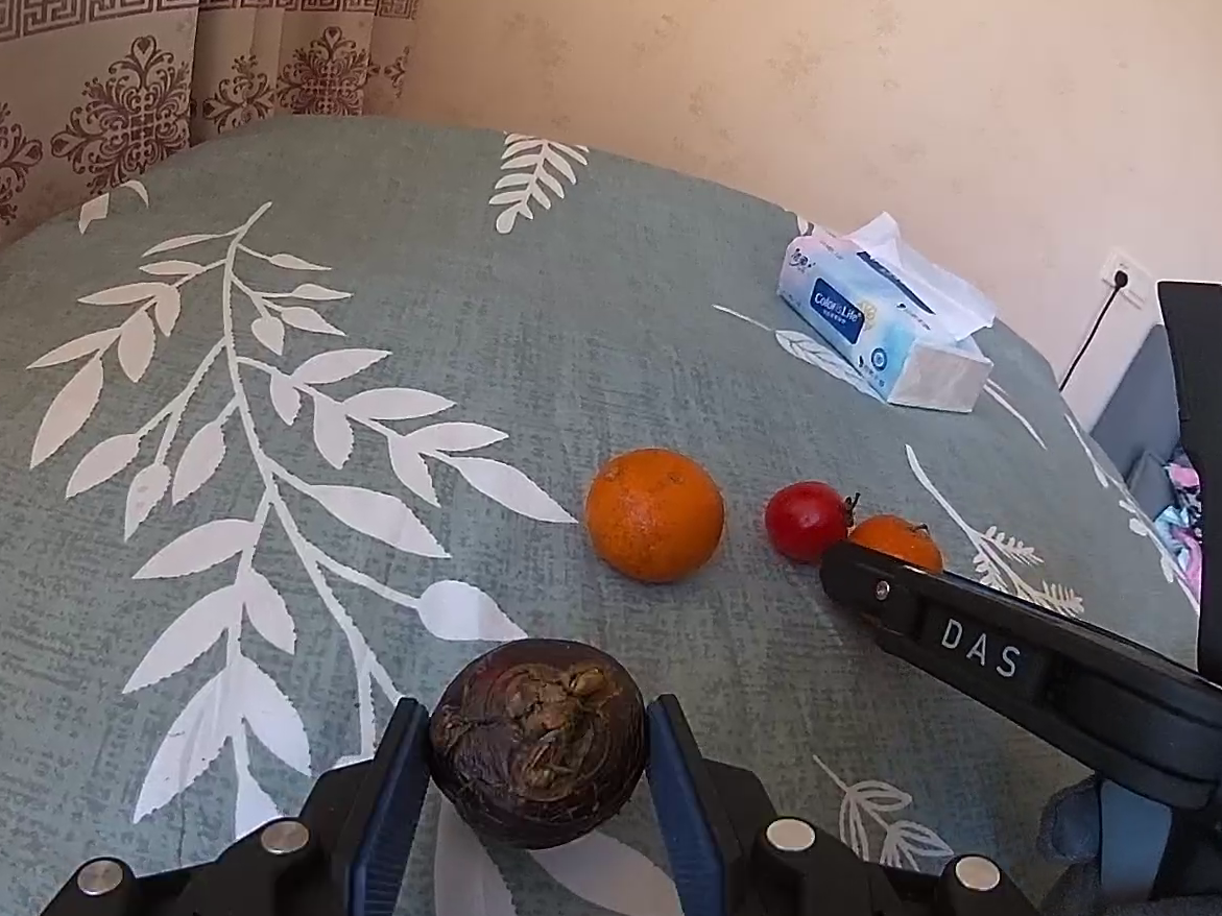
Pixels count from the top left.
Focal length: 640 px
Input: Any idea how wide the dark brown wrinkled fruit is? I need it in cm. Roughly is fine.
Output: 4 centimetres
